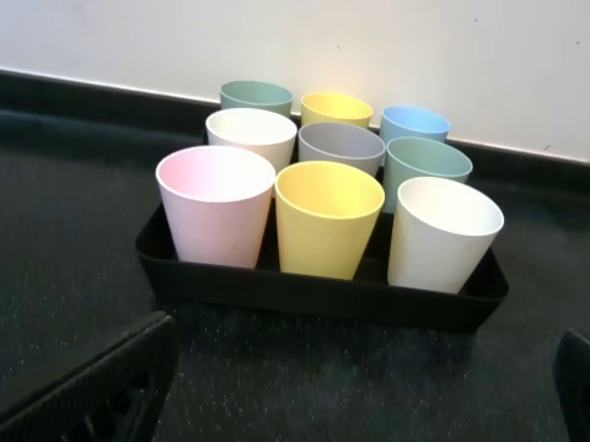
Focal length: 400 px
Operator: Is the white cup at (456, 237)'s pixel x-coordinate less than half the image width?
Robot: no
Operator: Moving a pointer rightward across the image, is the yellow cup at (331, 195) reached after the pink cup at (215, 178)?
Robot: yes
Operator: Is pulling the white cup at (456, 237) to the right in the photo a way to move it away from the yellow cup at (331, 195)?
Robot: yes
